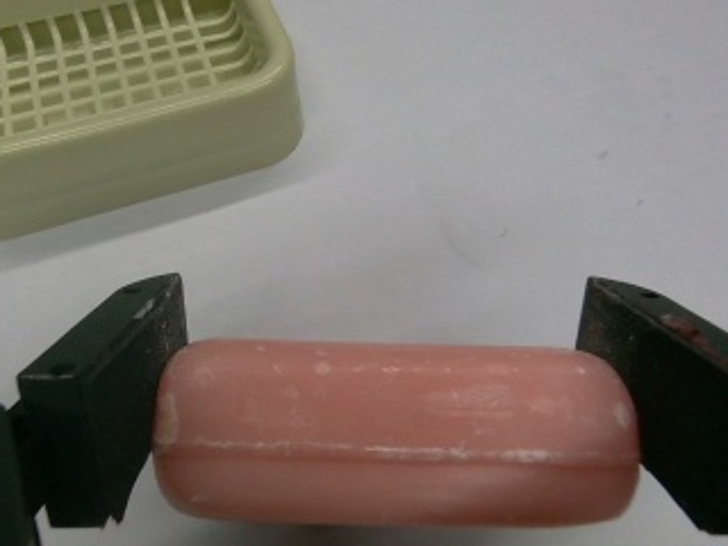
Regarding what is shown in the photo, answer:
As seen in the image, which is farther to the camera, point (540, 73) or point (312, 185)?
point (540, 73)

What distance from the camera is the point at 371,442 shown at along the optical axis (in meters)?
0.073

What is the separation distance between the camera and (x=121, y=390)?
69mm

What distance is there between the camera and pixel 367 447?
0.239 ft

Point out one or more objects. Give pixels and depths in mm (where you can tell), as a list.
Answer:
- pale green soap dish (89, 108)
- pink soap bar (396, 433): 74 mm

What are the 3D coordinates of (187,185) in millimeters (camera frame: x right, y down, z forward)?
(-60, -30, 164)

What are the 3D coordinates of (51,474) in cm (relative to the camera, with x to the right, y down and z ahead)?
(-4.2, 2.7, 6.4)

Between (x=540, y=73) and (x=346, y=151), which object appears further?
(x=540, y=73)

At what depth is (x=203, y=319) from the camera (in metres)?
0.144

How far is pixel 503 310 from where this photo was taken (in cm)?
15.4

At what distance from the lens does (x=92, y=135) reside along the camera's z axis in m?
0.135

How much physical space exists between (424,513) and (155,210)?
130mm

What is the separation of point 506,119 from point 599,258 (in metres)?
0.064

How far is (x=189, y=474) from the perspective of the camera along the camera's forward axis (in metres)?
0.073

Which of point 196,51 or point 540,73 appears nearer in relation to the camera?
point 196,51

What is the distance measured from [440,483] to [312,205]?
0.365 ft

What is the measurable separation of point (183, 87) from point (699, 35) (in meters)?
0.220

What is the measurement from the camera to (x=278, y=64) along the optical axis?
0.495 feet
